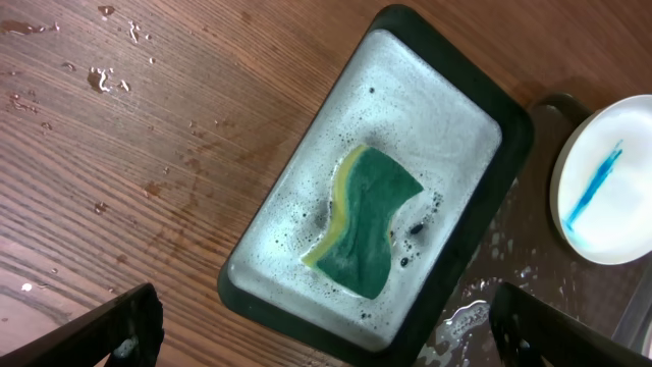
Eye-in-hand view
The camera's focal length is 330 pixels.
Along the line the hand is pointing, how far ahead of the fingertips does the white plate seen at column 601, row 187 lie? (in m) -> About 0.264 metres.
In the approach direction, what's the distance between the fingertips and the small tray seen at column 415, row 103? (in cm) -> Roughly 23.8 centimetres ahead of the tips.
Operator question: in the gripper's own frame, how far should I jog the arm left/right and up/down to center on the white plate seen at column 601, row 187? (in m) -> Move the gripper 0.313 metres to the right and 0.094 metres down.
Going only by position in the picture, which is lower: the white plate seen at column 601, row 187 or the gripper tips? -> In the picture, the gripper tips appear lower than the white plate seen at column 601, row 187.
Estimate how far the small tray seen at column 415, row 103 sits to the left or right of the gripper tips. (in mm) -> It's 82 millimetres to the right.
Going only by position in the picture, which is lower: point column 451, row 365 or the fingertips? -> In the picture, point column 451, row 365 appears lower than the fingertips.
